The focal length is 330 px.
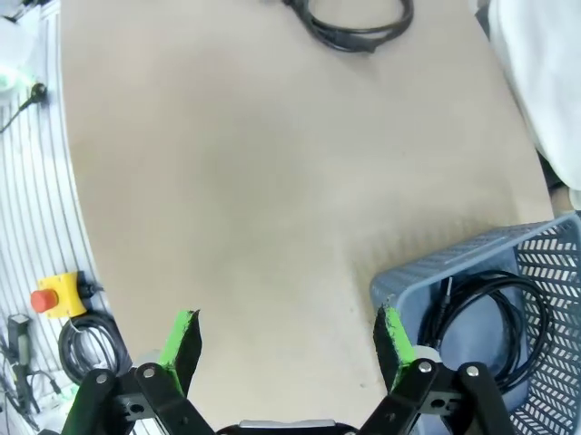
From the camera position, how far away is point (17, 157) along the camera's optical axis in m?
0.500

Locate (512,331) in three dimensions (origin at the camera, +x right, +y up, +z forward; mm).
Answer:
(286, -137, 339)

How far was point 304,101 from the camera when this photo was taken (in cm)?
35.8

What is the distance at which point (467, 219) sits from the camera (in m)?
0.358

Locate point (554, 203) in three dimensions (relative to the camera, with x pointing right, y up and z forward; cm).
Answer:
(38.1, 3.1, 36.5)

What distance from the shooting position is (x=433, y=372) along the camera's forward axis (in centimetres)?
8.5

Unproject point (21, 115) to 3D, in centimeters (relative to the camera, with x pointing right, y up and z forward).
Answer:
(-57.0, 23.2, 49.9)

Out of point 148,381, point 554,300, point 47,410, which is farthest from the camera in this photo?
point 47,410

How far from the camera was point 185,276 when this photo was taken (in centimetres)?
35.8

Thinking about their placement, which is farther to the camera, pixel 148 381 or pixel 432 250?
pixel 432 250

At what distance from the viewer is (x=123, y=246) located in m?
0.358

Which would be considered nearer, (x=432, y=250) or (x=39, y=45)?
(x=432, y=250)

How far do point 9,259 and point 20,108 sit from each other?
12.20 inches

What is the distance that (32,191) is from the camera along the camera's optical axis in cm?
50.1

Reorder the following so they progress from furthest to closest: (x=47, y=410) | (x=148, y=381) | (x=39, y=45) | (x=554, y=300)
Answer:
1. (x=39, y=45)
2. (x=47, y=410)
3. (x=554, y=300)
4. (x=148, y=381)

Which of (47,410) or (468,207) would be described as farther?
(47,410)

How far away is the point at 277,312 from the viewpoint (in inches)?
14.07

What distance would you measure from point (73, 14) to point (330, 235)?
515 millimetres

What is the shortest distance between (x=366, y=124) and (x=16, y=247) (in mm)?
678

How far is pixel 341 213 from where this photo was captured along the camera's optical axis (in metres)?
0.358

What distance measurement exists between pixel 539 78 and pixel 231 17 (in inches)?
16.28

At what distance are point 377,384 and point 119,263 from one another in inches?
13.57

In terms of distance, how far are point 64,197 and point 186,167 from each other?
0.333 metres
